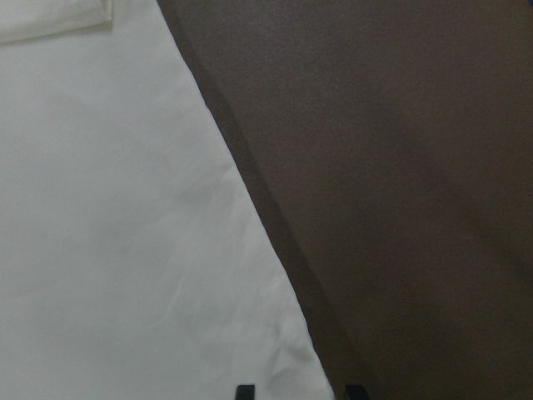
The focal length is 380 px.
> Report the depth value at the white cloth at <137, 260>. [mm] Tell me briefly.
I'd estimate 180 mm.
